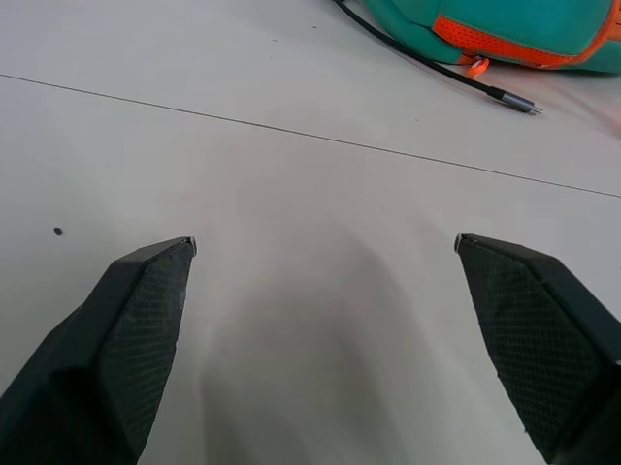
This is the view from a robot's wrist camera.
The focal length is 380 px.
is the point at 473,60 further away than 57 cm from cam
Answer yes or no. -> No.
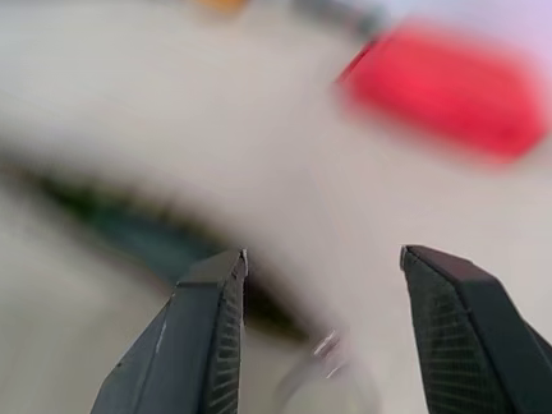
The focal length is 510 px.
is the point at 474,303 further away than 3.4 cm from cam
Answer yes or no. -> Yes.
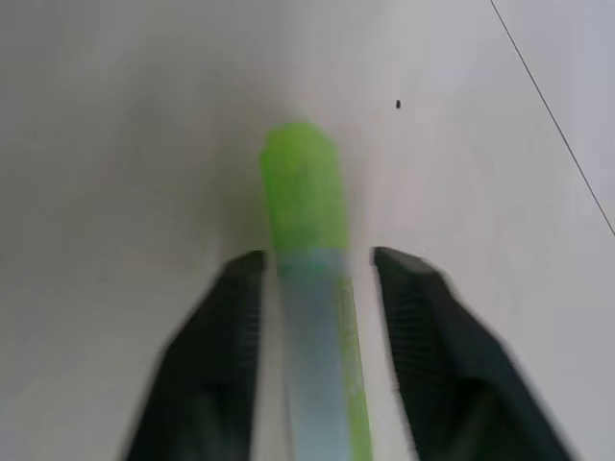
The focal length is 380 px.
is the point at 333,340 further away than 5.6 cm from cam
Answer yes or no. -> Yes.
